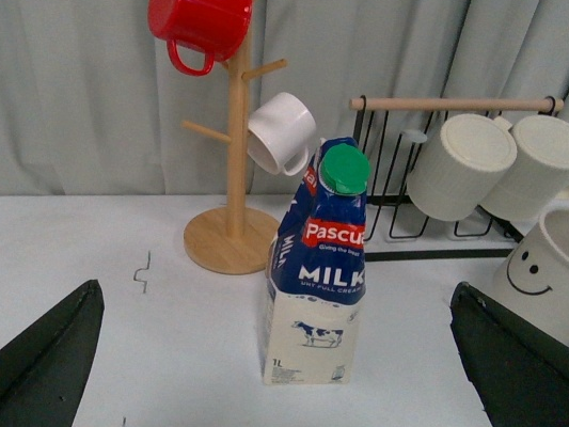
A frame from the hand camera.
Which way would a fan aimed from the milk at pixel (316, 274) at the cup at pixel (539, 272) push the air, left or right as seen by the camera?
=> Right
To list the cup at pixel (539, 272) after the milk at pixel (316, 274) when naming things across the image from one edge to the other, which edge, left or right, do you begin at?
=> Left
